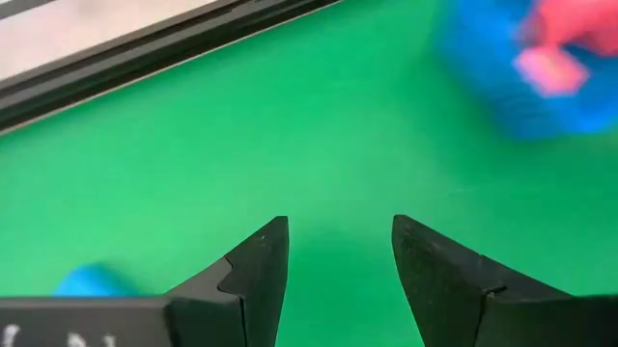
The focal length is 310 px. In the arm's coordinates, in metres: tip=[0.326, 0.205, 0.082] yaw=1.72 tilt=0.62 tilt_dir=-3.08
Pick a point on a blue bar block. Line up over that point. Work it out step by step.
Blue bar block: at (91, 280)
Going straight down, the gripper lands at: (321, 244)
Error right in the image ~ -0.122 m
Error up in the image ~ -0.020 m
Image right, in the arm's axes = (cos(yaw), sin(yaw)) = (cos(1.72), sin(1.72)) = (-0.149, 0.989)
Image up, in the arm's axes = (-sin(yaw), cos(yaw)) = (-0.989, -0.149)
Move = error right * image right + error up * image up = -0.122 * (-0.149, 0.989) + (-0.020) * (-0.989, -0.149) = (0.038, -0.118) m
Goal = tip + move = (0.326, 0.205) + (0.038, -0.118) = (0.364, 0.087) m
Distance to move = sqrt(0.038**2 + (-0.118)**2) = 0.124 m
Lined up to begin with (within 0.02 m)? 0.124 >= 0.02, so no
